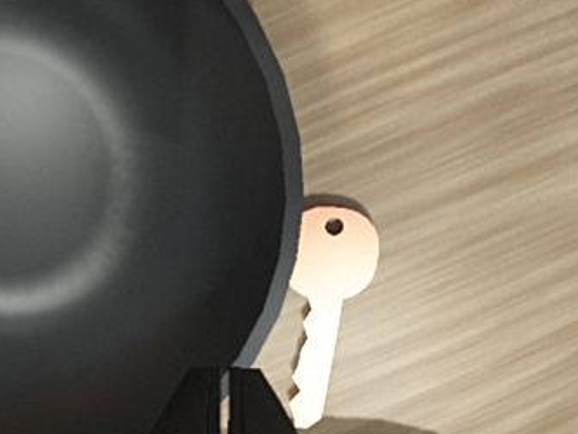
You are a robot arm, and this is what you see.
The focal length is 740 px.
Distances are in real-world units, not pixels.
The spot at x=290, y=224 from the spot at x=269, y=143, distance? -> Straight line: 1.4cm.
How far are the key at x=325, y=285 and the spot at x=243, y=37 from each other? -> roughly 6.2cm
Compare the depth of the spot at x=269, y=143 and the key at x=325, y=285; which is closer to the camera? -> The spot at x=269, y=143, it seems.
